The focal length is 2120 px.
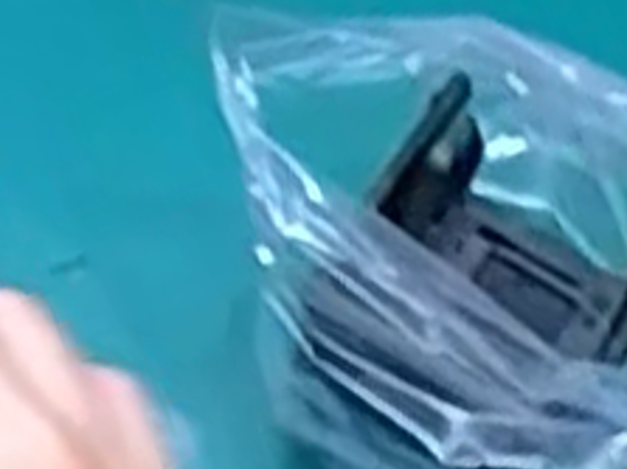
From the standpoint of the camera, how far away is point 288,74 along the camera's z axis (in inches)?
15.02

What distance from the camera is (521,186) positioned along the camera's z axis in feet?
1.60

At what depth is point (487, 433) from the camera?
1.242 feet

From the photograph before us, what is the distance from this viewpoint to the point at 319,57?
38.2 cm

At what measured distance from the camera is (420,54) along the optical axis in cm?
38.5

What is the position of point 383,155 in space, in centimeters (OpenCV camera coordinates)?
(1.3, -1.5, 40.1)

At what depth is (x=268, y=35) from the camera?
378 mm

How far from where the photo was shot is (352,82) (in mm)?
386

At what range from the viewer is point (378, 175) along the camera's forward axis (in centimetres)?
40.3

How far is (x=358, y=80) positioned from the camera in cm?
38.7
